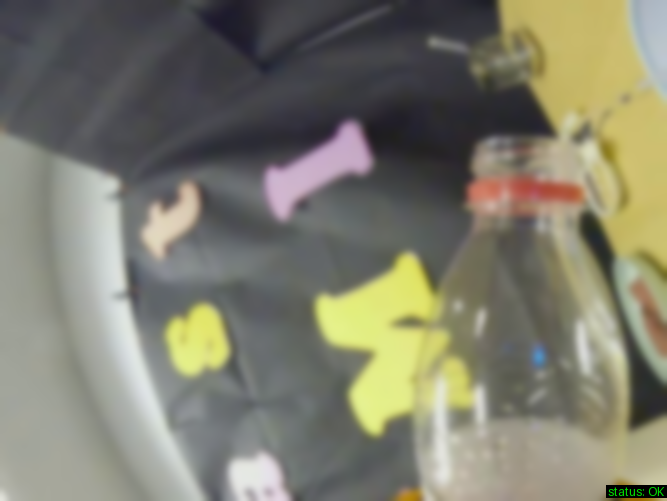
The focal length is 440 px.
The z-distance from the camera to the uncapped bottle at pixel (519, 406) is 8 cm.
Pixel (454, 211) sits 86 cm from the camera.
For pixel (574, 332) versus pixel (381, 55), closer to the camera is pixel (574, 332).
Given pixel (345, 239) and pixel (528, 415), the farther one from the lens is pixel (345, 239).
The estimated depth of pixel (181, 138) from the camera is 125 cm.
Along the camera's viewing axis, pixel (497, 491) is 8 cm out.
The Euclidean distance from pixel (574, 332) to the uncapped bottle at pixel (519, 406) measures 2 cm.
